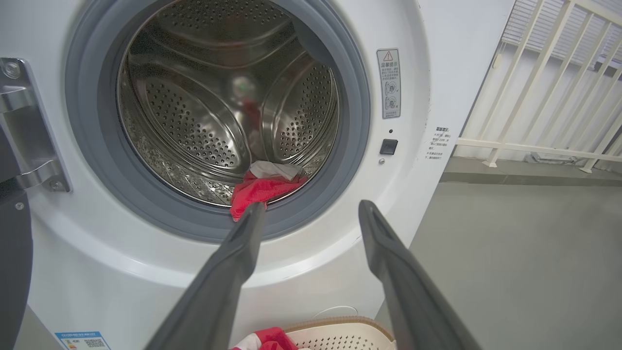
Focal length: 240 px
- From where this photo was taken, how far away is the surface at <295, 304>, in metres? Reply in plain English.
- The surface at <295, 304> sits 0.408 metres from the camera.
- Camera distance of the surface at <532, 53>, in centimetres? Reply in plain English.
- Along the camera's viewing axis, the surface at <532, 53> is 118.6 centimetres out.
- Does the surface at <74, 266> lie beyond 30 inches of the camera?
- nope
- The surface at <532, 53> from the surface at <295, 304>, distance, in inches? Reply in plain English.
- The estimated distance from the surface at <295, 304> to the surface at <532, 53> is 66.0 inches.
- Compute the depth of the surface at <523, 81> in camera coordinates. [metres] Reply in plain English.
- In camera coordinates, the surface at <523, 81> has a depth of 1.258 metres.
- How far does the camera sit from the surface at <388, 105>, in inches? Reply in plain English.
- Measured from the camera, the surface at <388, 105> is 11.4 inches away.
